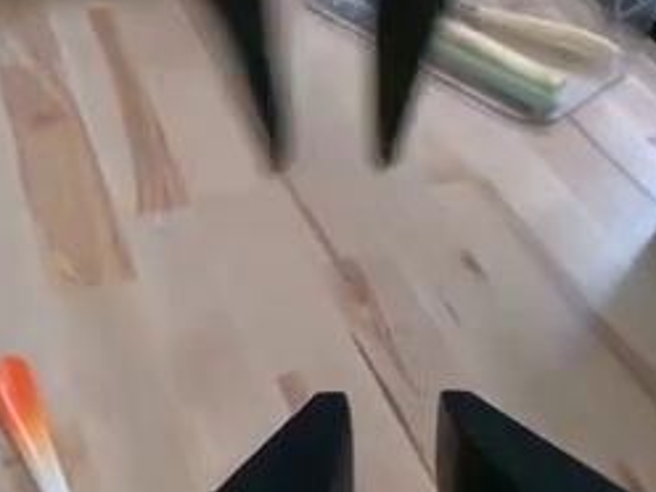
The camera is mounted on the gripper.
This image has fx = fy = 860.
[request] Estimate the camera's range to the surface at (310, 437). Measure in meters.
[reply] Around 0.089 m.
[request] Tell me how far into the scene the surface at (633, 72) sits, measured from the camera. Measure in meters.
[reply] Around 0.646 m.
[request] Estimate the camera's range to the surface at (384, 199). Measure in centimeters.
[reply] Around 49.8 cm.
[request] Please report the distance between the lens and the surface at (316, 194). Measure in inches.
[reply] Around 19.5 in.
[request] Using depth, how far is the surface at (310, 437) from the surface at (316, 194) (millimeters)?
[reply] Around 409 mm.
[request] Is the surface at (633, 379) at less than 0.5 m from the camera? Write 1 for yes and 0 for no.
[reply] 1
